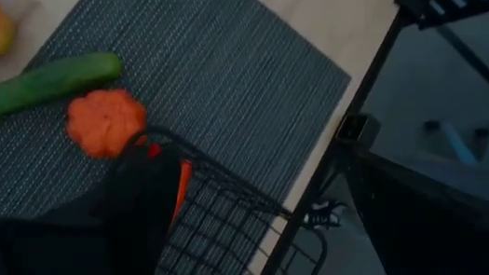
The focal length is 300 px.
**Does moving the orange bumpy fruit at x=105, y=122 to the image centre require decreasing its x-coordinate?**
no

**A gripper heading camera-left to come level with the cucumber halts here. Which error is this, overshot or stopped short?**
stopped short

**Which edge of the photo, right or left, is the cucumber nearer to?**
left

